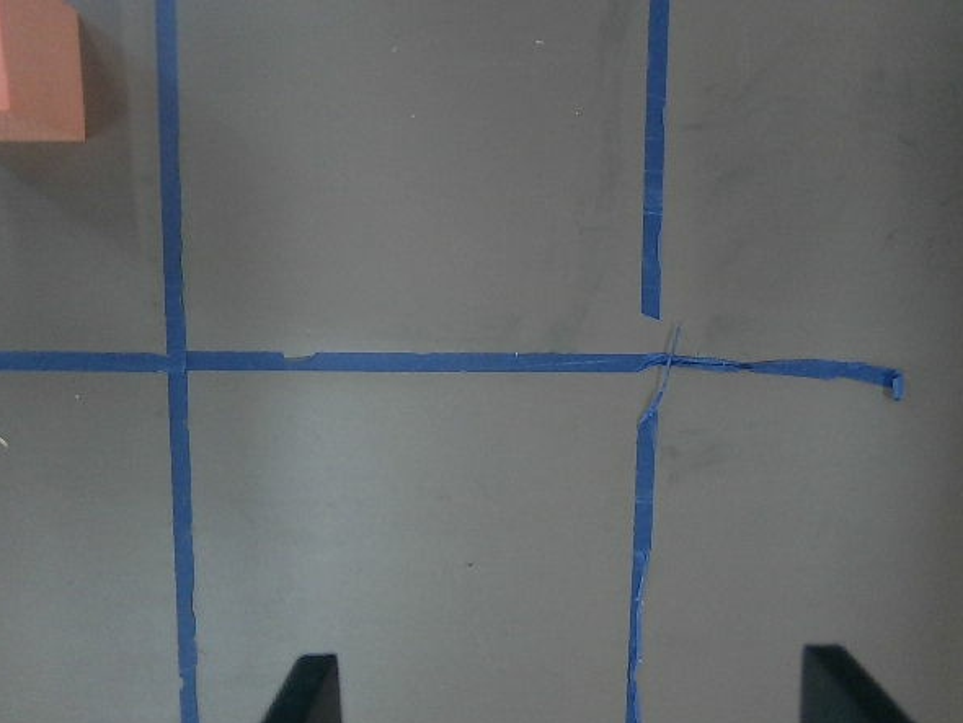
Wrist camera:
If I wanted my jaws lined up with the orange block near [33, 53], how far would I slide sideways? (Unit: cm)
22.5 cm to the left

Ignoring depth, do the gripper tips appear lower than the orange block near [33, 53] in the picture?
yes

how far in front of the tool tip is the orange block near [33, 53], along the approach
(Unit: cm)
19.2 cm

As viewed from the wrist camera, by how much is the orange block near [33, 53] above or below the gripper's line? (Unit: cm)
19.0 cm up

